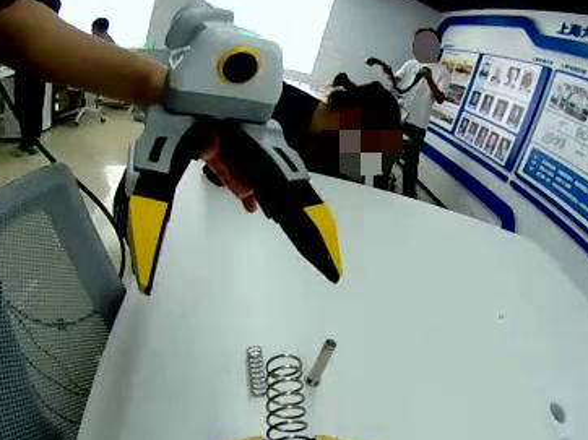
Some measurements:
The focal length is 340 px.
Input: Give me the depth of pixel 34,258.
A: 1.6 feet
B: 0.8 feet
Output: B
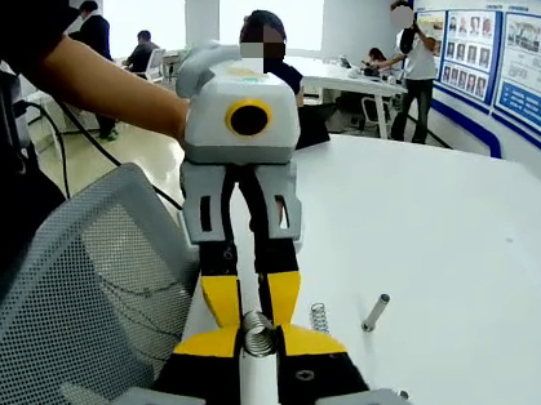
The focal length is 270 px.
Input: Give me the depth of pixel 425,306.
A: 1.0 feet
B: 0.5 feet
Output: A
